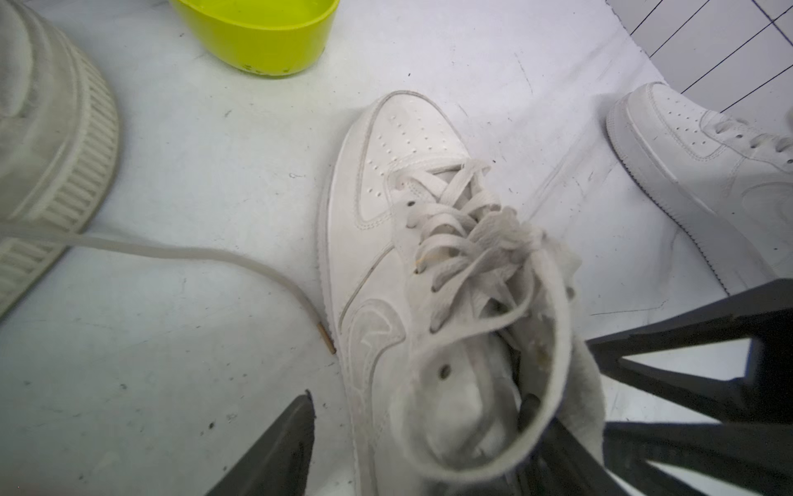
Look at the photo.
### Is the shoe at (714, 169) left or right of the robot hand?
Right.

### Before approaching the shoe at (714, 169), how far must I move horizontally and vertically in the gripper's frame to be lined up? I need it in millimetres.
283 mm to the right and 34 mm up.

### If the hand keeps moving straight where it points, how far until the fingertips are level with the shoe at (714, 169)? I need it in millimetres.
About 197 mm.

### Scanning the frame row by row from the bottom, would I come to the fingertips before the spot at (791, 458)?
No.

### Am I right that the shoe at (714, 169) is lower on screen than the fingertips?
No.

